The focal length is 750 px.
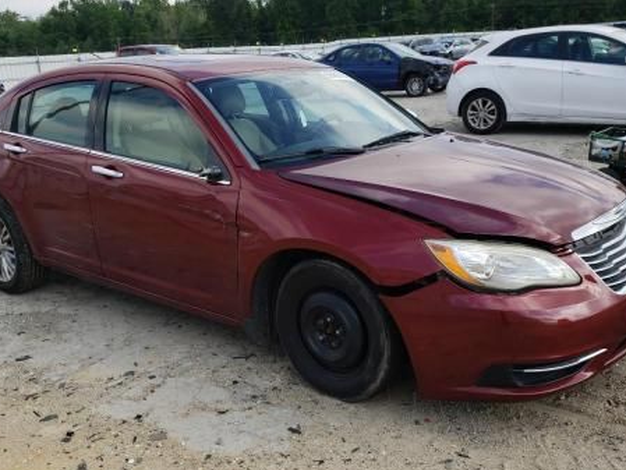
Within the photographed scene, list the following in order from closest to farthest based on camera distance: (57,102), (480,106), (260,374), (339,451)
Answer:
(339,451)
(260,374)
(57,102)
(480,106)

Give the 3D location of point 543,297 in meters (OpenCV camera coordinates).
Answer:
(0.95, 0.26, 3.09)

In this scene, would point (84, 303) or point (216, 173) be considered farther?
point (84, 303)

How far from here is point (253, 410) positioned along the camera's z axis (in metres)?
3.71

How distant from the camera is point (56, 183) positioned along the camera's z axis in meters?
4.81

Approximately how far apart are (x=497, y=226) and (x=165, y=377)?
6.56ft

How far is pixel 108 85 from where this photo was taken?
182 inches

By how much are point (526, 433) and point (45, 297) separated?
361 centimetres

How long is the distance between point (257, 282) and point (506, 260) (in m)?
1.29

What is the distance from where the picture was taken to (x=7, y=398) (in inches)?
158

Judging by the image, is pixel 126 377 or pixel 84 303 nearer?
pixel 126 377

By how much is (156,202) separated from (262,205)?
76 cm

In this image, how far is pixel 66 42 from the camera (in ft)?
258

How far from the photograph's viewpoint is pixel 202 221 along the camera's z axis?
3.95 metres

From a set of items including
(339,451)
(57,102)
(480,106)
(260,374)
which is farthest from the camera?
(480,106)

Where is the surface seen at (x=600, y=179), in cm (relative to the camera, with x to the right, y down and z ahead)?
(153, -30, 397)

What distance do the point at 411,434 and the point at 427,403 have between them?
283 mm

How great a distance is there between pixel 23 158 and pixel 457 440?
134 inches

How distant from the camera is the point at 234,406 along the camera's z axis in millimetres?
3764

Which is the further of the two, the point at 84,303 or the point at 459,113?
the point at 459,113

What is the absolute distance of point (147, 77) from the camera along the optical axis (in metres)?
4.44

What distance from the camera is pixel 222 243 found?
389cm

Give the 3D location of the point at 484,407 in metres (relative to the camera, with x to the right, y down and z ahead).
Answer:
(0.83, 0.83, 3.60)
